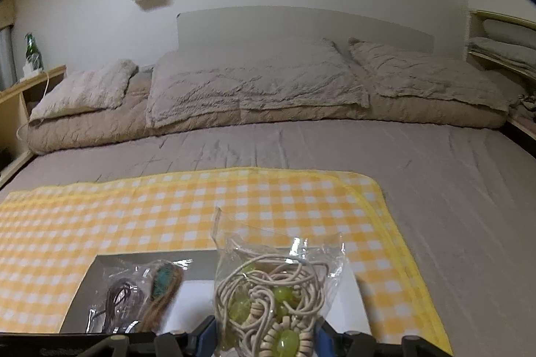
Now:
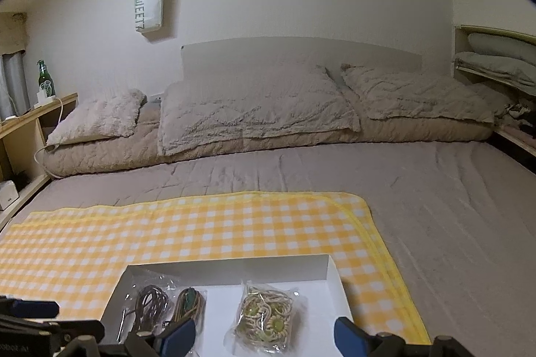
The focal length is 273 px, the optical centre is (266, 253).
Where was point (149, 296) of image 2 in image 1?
[121, 293]
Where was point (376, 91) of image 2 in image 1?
[386, 68]
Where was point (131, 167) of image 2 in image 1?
[117, 141]
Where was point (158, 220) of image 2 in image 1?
[140, 198]
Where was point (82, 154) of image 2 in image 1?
[66, 128]
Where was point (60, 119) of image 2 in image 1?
[45, 92]
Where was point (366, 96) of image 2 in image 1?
[376, 72]
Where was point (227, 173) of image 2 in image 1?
[220, 146]
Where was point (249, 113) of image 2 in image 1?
[248, 83]
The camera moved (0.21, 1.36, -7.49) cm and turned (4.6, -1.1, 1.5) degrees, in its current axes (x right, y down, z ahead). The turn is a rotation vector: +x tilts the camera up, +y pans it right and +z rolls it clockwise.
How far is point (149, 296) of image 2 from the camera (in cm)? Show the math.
Same point in image 1: (121, 293)
Lens distortion: too large to triangulate
Depth by eye ≈ 37.1 cm
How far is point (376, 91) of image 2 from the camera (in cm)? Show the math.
Same point in image 1: (386, 68)
Lens distortion: too large to triangulate
Depth by eye ≈ 84.4 cm
